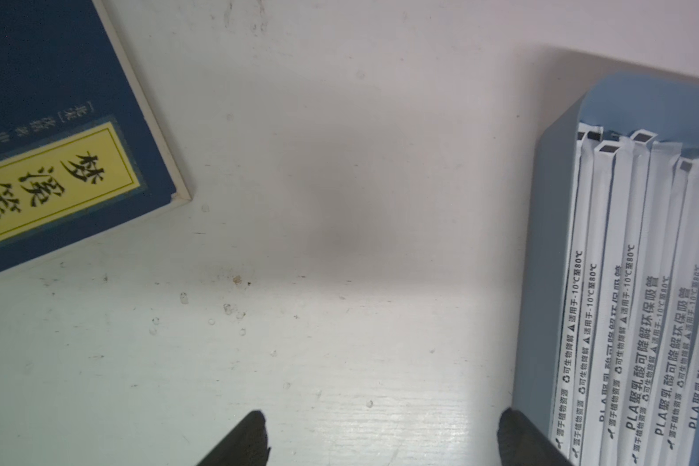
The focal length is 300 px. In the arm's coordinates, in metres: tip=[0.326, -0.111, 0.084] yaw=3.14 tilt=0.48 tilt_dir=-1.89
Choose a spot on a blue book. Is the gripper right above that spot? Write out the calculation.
Blue book: pixel (63, 111)
Going straight down, the gripper lands at: (370, 349)
Error right in the picture ≈ -0.141 m
Error up in the picture ≈ 0.113 m
Picture right, in the arm's axes = (cos(yaw), sin(yaw)) = (cos(3.14), sin(3.14)) = (-1.000, 0.002)
Picture up, in the arm's axes = (-sin(yaw), cos(yaw)) = (-0.002, -1.000)
Move = error right × picture right + error up × picture up = -0.141 × (-1.000, 0.002) + 0.113 × (-0.002, -1.000) = (0.141, -0.113) m
New position = tip + move = (0.326, -0.111) + (0.141, -0.113) = (0.467, -0.224) m
Distance to move = √(0.141² + (-0.113)²) = 0.181 m
Lined up (within 0.02 m)? 0.181 ≥ 0.02, so no
